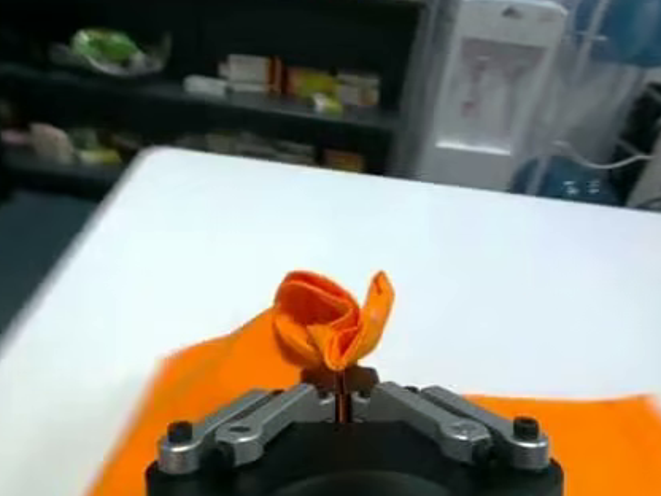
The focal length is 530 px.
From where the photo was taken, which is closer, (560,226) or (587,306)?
(587,306)

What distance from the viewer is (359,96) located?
5.872 feet

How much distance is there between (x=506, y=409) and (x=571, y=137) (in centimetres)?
184.8

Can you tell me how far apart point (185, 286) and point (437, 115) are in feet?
4.27

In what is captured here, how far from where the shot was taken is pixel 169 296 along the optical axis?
0.42 metres

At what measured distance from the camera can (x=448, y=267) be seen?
51.0 cm

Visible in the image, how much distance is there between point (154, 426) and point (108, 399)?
49mm

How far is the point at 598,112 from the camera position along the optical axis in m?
1.92

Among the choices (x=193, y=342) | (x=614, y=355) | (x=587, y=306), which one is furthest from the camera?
(x=587, y=306)

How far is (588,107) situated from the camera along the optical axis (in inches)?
75.11

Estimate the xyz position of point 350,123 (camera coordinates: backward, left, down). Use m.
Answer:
(-1.668, -0.061, -0.393)

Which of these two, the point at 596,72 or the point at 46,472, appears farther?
the point at 596,72

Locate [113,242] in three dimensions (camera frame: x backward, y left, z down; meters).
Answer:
(-0.471, 0.199, -0.005)

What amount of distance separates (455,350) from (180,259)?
0.810 feet

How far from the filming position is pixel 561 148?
6.443 ft

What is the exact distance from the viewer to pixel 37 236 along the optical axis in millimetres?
1729

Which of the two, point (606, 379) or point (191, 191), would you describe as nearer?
point (606, 379)

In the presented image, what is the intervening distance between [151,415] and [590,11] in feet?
5.56

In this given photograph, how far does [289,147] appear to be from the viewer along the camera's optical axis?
1947 millimetres

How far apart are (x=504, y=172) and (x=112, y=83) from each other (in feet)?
4.20

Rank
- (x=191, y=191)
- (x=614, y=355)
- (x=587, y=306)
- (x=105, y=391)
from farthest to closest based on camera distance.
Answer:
(x=191, y=191) → (x=587, y=306) → (x=614, y=355) → (x=105, y=391)

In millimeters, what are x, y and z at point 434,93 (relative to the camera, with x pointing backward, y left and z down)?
(-1597, -311, -465)

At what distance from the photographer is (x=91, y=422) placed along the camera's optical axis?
31.9 cm
